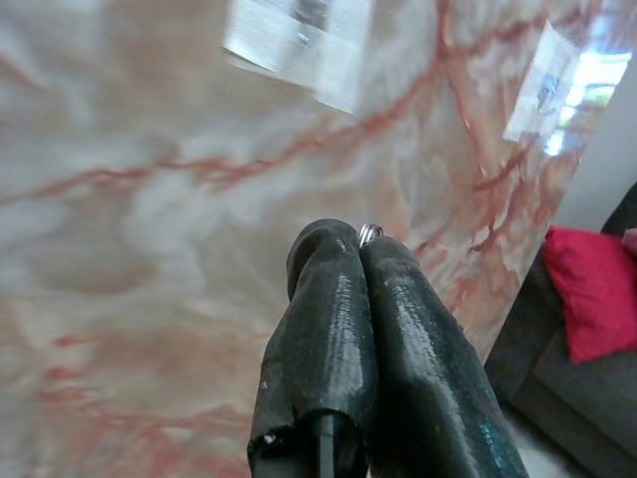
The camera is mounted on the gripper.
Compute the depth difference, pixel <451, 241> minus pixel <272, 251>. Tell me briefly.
Taking pixel <272, 251> as the reference, pixel <451, 241> is farther away by 16.5 centimeters.
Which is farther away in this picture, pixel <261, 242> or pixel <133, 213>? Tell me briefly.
When pixel <261, 242> and pixel <133, 213> are compared by camera distance, the farther is pixel <261, 242>.
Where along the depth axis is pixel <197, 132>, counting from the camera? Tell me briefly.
The camera sees pixel <197, 132> at a depth of 22.8 centimeters.
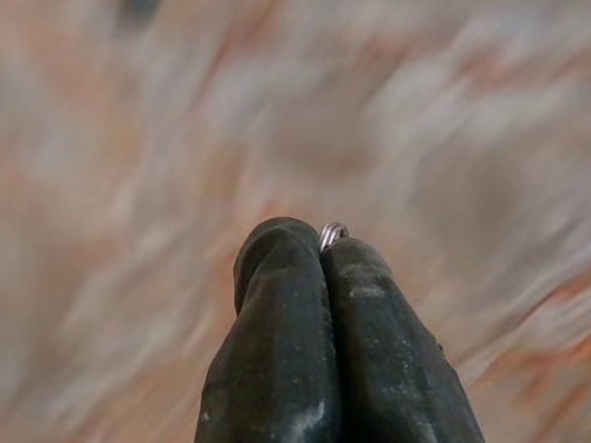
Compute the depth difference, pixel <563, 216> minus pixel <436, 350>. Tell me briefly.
Taking pixel <436, 350> as the reference, pixel <563, 216> is farther away by 29.6 centimeters.
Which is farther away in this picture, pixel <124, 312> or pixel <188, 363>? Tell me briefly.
When pixel <124, 312> and pixel <188, 363> are compared by camera distance, the farther is pixel <188, 363>.
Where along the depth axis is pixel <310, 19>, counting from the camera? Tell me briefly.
The camera sees pixel <310, 19> at a depth of 21.0 centimeters.
